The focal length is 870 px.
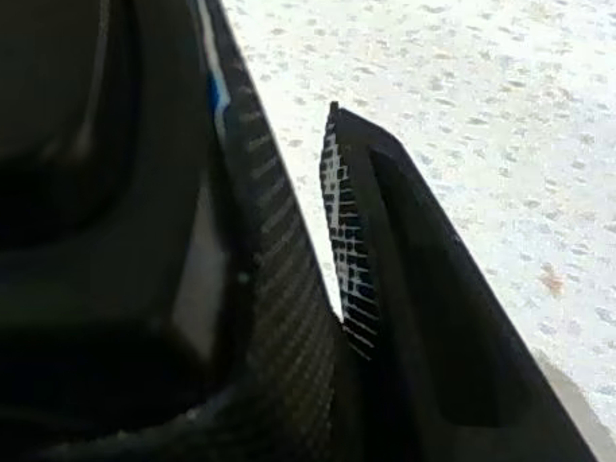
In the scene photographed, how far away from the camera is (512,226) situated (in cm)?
26.7

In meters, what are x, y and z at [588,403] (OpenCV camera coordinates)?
(0.071, 0.044, 0.241)

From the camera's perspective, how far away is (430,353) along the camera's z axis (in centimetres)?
8.6

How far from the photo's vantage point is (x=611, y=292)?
25.8 centimetres

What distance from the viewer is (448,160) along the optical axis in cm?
27.7

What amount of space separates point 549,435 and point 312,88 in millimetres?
217

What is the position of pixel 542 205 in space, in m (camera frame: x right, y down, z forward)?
(0.068, -0.008, 0.271)

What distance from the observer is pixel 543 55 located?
11.81 inches

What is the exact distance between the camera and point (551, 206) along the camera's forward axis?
0.889 feet

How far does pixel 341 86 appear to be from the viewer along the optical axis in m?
0.29

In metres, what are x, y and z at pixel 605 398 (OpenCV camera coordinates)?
(0.075, 0.043, 0.243)

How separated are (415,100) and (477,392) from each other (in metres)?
0.21

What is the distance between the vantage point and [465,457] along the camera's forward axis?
7.8cm

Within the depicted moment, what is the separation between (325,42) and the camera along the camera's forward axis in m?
0.30
